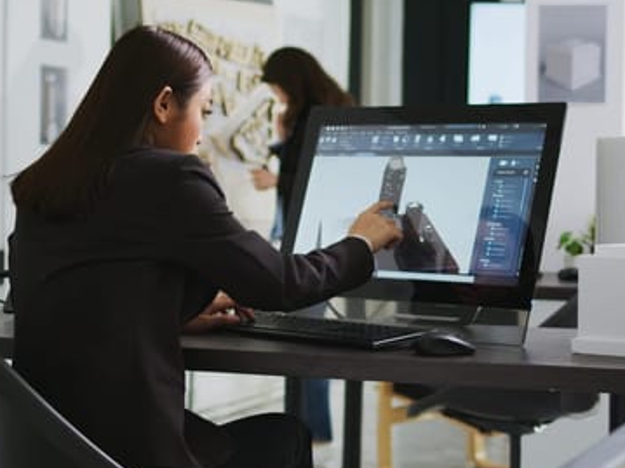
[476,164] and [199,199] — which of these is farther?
[476,164]

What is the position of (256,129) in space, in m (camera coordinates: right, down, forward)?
(-0.23, -0.44, 6.32)

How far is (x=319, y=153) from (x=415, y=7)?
7.41 meters

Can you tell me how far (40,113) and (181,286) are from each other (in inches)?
145

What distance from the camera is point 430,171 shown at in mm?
2246

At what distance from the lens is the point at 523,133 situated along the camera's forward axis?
219cm

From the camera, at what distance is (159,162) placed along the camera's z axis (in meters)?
1.87

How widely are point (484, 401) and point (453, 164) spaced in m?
1.44

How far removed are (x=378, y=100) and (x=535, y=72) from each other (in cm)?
485

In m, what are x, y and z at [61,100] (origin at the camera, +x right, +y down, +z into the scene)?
(-0.93, -0.50, 5.55)

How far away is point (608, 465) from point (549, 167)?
54.0 inches

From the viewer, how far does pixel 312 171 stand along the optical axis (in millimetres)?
2397

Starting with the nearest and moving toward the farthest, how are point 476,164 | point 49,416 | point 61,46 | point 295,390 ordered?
point 49,416 < point 476,164 < point 295,390 < point 61,46

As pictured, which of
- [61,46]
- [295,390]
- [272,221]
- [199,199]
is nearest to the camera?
[199,199]

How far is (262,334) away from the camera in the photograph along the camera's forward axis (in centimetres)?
210

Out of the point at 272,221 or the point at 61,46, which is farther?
the point at 272,221

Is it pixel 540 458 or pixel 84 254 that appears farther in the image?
pixel 540 458

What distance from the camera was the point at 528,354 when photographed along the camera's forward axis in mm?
1945

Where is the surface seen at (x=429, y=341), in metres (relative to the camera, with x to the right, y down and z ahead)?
(0.15, 0.14, 1.88)

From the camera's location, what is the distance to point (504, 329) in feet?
6.89

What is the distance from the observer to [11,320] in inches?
90.0

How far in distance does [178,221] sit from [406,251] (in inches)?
20.4

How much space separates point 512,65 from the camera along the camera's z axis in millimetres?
9213
